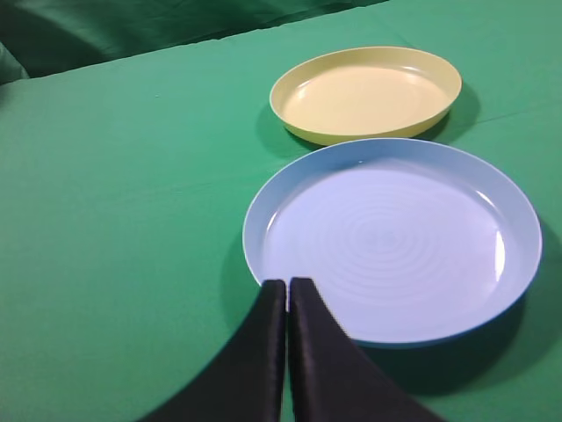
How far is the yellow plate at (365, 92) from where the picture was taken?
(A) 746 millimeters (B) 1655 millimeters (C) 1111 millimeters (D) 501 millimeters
(D)
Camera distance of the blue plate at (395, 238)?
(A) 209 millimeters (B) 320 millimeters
(B)
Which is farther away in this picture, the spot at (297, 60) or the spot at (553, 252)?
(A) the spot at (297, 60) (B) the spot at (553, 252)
(A)
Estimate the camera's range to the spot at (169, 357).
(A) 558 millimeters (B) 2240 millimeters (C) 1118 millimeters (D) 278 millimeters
(D)
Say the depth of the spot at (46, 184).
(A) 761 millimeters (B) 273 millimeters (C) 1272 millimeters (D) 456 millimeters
(D)
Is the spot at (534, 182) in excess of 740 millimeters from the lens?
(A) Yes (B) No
(B)
